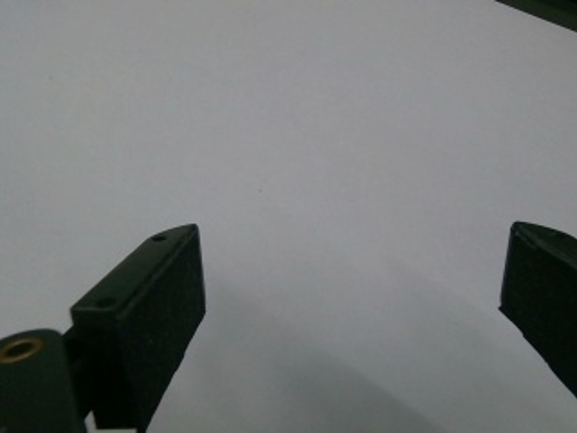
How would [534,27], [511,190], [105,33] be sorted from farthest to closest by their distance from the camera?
1. [534,27]
2. [105,33]
3. [511,190]

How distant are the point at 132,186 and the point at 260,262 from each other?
0.218 feet

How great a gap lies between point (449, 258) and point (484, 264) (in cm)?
1.6

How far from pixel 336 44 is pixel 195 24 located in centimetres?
9.9

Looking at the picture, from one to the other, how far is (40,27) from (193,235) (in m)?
0.238

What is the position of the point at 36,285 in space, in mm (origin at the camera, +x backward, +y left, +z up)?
(-141, 86, -24)

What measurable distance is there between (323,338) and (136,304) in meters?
0.086

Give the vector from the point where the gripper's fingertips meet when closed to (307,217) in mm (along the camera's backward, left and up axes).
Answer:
(-63, 9, 6)

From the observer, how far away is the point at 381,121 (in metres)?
0.227

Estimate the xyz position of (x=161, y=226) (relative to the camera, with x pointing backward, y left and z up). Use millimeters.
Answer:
(-163, 51, -4)

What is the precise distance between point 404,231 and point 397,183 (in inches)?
1.24

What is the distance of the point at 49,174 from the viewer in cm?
17.5

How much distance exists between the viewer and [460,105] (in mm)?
249

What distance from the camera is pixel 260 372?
0.422 ft

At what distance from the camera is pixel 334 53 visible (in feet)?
0.897

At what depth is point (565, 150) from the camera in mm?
230

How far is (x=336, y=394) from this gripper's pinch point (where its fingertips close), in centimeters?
5.4

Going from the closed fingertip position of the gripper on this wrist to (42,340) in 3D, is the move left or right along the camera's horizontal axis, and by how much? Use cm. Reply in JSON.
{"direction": "left", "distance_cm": 5.6}

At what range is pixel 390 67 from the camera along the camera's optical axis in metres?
0.270

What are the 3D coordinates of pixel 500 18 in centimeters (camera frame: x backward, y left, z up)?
(-35.4, -20.1, 18.8)

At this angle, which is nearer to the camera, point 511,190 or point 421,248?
point 421,248

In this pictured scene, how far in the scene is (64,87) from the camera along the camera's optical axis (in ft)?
0.703

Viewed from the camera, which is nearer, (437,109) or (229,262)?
(229,262)

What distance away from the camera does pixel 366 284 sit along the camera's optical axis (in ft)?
0.509

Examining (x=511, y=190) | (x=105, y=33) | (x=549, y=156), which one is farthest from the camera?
(x=105, y=33)

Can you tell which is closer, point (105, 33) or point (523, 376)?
point (523, 376)

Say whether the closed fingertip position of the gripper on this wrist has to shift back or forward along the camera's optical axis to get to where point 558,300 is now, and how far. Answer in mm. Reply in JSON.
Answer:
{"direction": "back", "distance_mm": 38}
